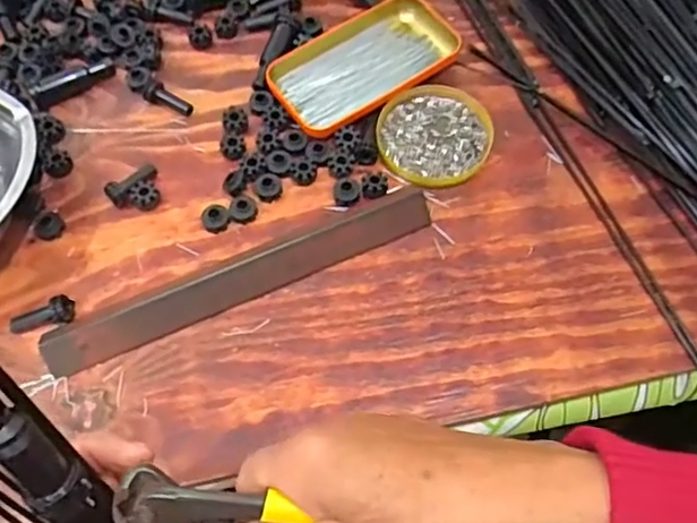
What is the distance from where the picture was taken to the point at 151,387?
1.358 feet

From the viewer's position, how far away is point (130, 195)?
1.526 feet

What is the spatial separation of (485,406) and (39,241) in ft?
1.058

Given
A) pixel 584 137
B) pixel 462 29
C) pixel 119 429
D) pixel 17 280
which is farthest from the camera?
pixel 462 29

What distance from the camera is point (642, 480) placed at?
20.7 centimetres

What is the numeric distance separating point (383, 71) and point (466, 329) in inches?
8.69

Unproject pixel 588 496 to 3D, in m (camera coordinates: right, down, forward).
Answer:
(0.076, 0.074, 0.207)

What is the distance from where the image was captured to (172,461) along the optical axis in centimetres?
39.6

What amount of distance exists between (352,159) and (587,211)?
0.563 ft

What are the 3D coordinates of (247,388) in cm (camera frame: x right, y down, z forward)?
(-6.3, 8.0, 41.2)

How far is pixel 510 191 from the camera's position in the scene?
18.73 inches

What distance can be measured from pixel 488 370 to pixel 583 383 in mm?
61

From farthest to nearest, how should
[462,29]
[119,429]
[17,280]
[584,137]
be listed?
[462,29]
[584,137]
[17,280]
[119,429]

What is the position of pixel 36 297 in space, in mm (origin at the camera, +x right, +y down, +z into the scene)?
(-209, 24, 443)

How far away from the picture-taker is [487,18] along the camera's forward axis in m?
0.551

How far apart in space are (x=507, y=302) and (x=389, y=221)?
97 mm

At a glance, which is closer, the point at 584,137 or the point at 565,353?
the point at 565,353

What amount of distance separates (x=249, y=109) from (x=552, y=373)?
11.38 inches

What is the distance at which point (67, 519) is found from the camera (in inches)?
10.82

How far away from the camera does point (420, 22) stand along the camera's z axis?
54.2 centimetres

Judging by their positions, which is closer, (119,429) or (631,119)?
(119,429)

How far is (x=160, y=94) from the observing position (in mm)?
513

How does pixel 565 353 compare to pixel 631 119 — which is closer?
pixel 565 353
